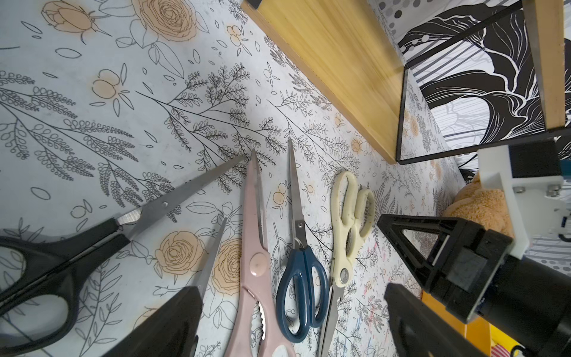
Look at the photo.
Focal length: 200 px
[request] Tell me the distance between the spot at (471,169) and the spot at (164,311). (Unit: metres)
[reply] 0.806 metres
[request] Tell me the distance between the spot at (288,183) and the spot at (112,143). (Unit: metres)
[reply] 0.133 metres
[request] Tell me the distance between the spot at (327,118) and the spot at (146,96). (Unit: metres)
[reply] 0.182 metres
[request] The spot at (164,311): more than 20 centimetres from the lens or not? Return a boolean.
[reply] false
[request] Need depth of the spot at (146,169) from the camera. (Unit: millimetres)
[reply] 128 millimetres
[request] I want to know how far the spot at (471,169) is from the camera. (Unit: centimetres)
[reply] 60.9 centimetres
